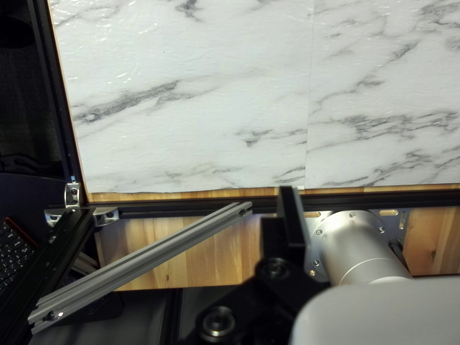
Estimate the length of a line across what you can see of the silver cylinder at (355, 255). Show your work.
Actual size ≈ 9.0 cm
Edge pixels: (326, 272), (383, 240)
Apparent size = √((383 − 326)² + (272 − 240)²) = 65 px
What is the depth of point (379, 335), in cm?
6.7
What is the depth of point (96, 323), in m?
0.99
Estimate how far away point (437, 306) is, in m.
0.07
